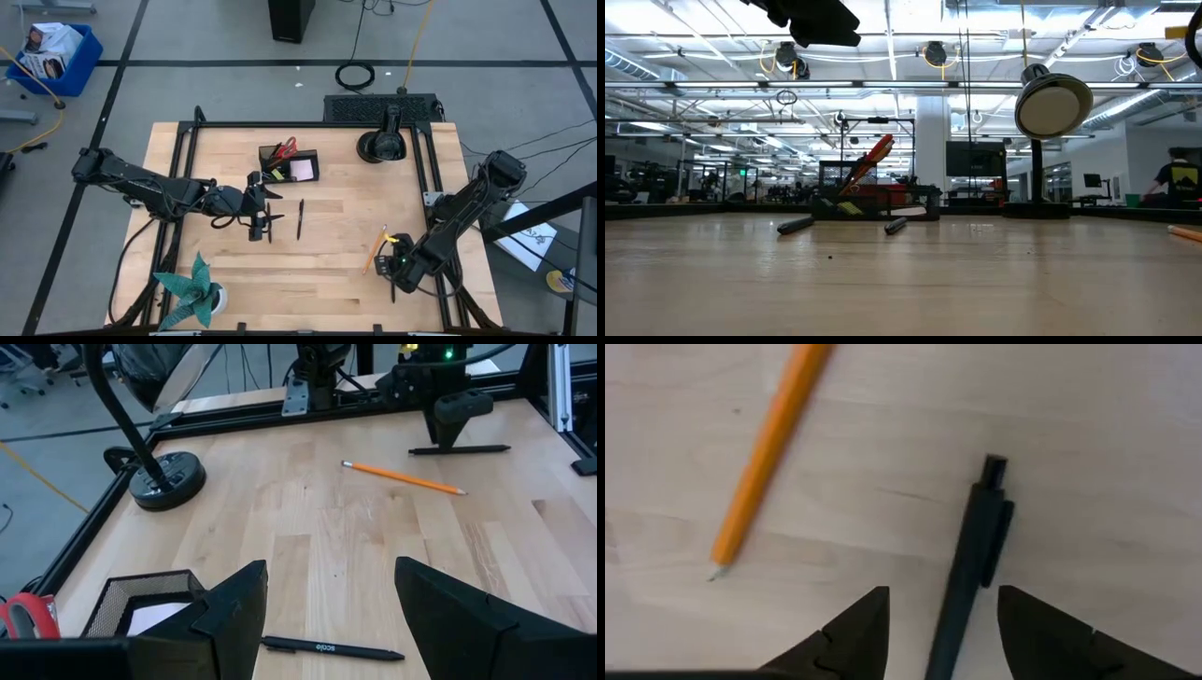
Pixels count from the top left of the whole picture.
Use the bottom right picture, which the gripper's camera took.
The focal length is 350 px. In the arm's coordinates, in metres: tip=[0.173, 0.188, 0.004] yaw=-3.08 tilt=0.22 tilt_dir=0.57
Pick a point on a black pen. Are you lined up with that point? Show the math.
Black pen: at (963, 582)
Going straight down, the gripper lands at: (946, 578)
Gap right in the image ~ 0.006 m
Gap up in the image ~ 0.001 m
Image right, in the arm's axes = (cos(yaw), sin(yaw)) = (cos(-3.08), sin(-3.08)) = (-0.998, -0.062)
Image up, in the arm's axes = (-sin(yaw), cos(yaw)) = (0.062, -0.998)
Move = gap right * image right + gap up * image up = 0.006 * (-0.998, -0.062) + 0.001 * (0.062, -0.998) = (-0.006, -0.001) m
New position = tip + move = (0.173, 0.188) + (-0.006, -0.001) = (0.167, 0.187) m
Length of the move = sqrt((-0.006)**2 + (-0.001)**2) = 0.006 m
Lined up (within 0.02 m)? 0.006 < 0.02, so yes
